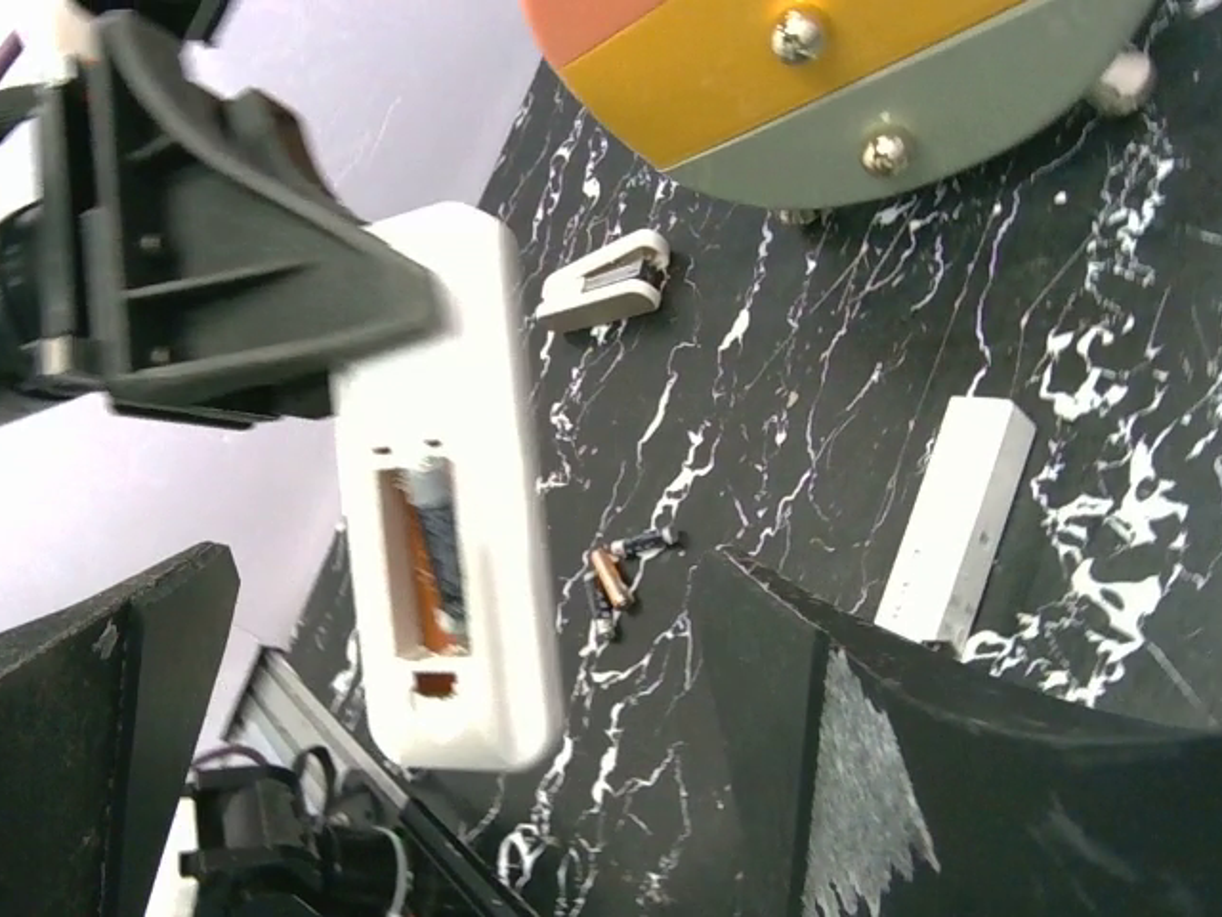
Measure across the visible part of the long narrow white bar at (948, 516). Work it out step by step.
True span ≈ 3.4 cm
Edges: (915, 505), (1002, 534)
Apparent span = √((1002 − 915)² + (534 − 505)²) = 92 px
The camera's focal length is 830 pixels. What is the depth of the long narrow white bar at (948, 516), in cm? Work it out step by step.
Depth = focal length × true span / apparent span = 830 × 3.4 / 92 = 30.7 cm
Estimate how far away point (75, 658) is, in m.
0.095
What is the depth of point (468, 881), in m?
0.480
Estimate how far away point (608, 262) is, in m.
0.565
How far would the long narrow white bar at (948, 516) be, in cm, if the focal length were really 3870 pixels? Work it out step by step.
Depth = focal length × true span / apparent span = 3870 × 3.4 / 92 = 143.0 cm
